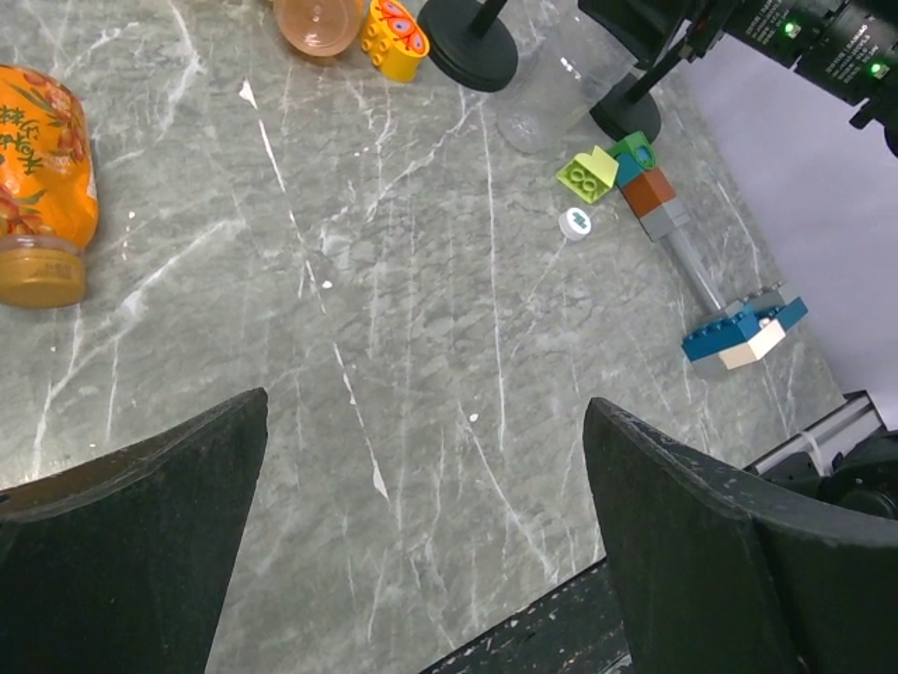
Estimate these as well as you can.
(1) Judging sizes from this photo as if everything were the same distance away, would you overestimate or underestimate the size of the white cap near 575,223 relative to the bottle near 48,188?
Solution: Underestimate
(2) If columns are counted from the image's right edge, is the yellow-green block near 591,174's column number minus the bottle near 48,188's negative or positive?
Solution: Negative
(3) Adding atmospheric haze in post, where far objects fade toward gray, which of the bottle near 48,188 or the yellow-green block near 591,174 would keep more of its original color?
Solution: The bottle
(4) If the wrist camera were aimed at the bottle near 48,188, which way should it pan to aim at the white cap near 575,223, right or left?
Solution: Right
